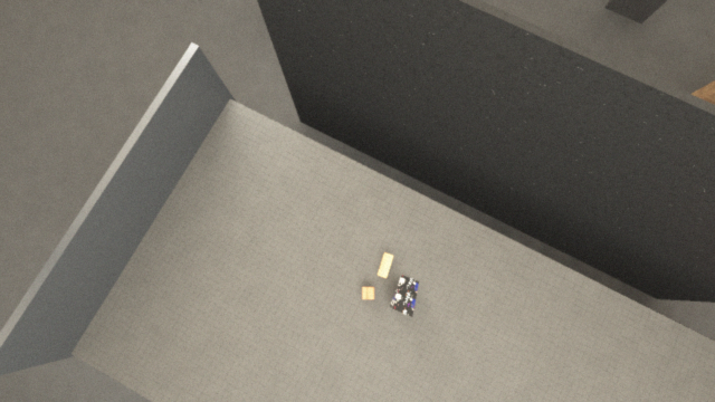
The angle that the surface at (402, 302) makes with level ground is 51 degrees.
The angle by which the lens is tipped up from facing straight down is 11 degrees.
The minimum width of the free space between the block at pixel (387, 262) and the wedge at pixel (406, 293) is 0.039 metres.
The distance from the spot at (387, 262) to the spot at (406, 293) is 0.105 metres.
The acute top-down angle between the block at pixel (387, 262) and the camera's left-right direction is 71 degrees.
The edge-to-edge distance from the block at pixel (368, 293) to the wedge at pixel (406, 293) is 0.050 metres.
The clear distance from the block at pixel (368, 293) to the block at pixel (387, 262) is 0.036 metres.
